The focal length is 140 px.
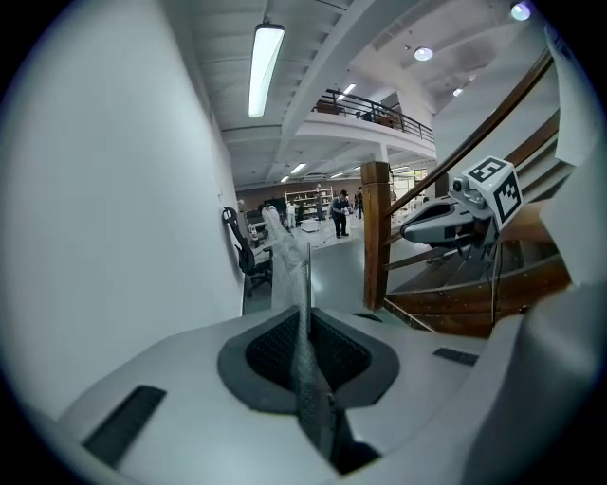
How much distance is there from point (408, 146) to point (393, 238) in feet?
14.982

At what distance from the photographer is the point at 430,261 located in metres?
1.634

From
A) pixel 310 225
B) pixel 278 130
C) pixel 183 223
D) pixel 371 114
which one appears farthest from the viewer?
pixel 310 225

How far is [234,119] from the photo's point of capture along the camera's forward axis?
1743mm

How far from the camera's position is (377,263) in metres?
1.066

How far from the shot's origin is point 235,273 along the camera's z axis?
5.220ft

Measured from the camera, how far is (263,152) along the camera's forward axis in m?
3.561

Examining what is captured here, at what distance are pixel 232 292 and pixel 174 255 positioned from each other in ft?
3.006

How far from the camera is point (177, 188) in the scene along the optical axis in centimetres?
56.1

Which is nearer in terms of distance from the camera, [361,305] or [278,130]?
[361,305]

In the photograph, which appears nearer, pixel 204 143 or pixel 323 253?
pixel 204 143

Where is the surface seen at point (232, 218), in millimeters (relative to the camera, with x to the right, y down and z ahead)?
(-781, -240, 1476)

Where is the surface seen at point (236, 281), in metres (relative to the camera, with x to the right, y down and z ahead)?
(-0.774, 0.488, 1.533)

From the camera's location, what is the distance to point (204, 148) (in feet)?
3.348

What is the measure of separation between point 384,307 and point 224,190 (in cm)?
244.7

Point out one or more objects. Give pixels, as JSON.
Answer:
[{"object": "thin fabric", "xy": [292, 266]}]

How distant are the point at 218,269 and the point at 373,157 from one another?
5422 millimetres

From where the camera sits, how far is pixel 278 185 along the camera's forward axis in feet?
17.172
